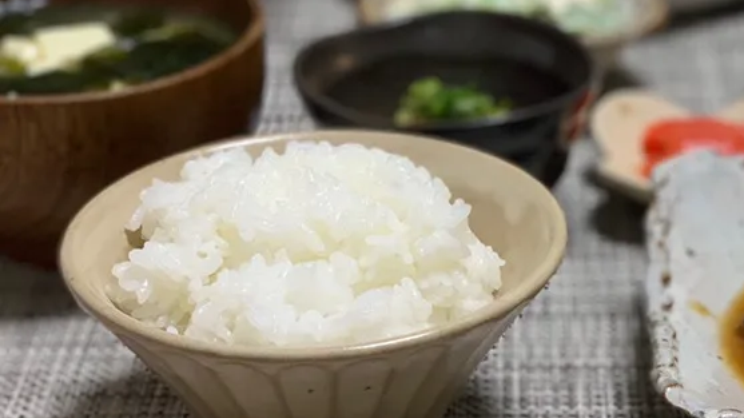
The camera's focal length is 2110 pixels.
how long the small black bowl seen at (458,59) is?
94mm
Which is nearest the camera out of the bowl of white rice seen at (317,287) and the small black bowl seen at (458,59)?
the bowl of white rice
